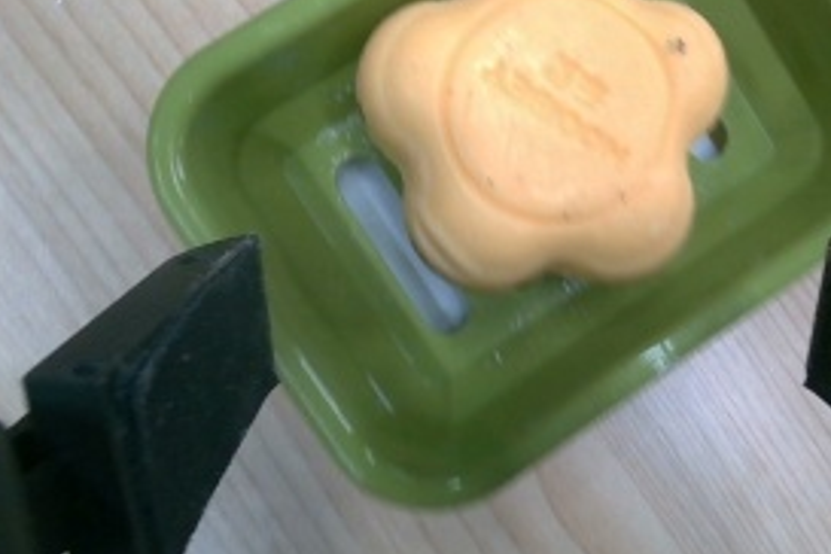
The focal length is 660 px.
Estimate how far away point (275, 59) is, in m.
0.112
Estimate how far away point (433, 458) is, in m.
0.118
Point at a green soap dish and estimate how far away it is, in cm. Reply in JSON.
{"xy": [802, 171], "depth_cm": 13.8}
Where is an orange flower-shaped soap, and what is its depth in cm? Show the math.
Position in the image: (546, 120)
Edges: (410, 229), (695, 11)
Size in the image = √((695 − 410)² + (229 − 11)²) = 359 px
Actual size ≈ 6.1 cm
Distance from the camera = focal length × actual size ÷ size in the image = 660 × 6.1 ÷ 359 = 11.2 cm
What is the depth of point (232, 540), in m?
0.141
